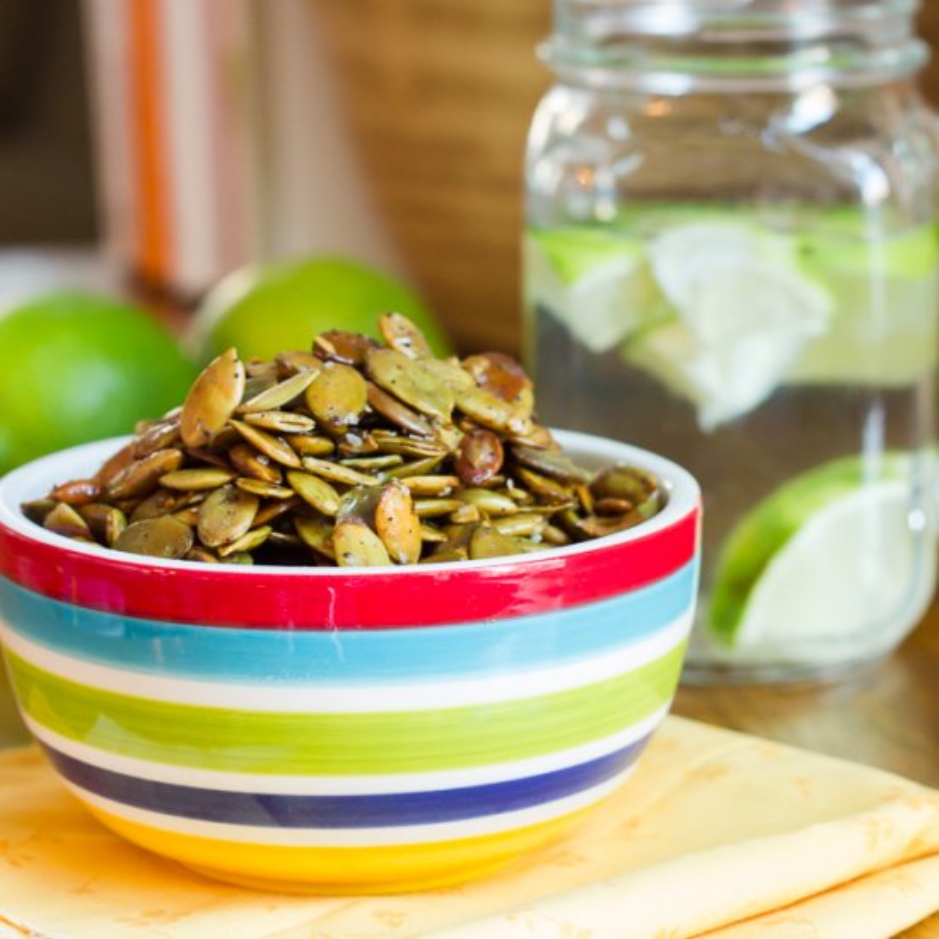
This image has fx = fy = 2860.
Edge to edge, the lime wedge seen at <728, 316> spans 3.0 cm.
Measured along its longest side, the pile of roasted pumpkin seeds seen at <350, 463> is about 9.2 cm.
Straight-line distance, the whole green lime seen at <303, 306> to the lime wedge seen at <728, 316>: 13.4 cm.
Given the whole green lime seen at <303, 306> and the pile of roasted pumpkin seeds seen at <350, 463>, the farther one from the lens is the whole green lime.
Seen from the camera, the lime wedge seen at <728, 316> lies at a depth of 52.3 cm.
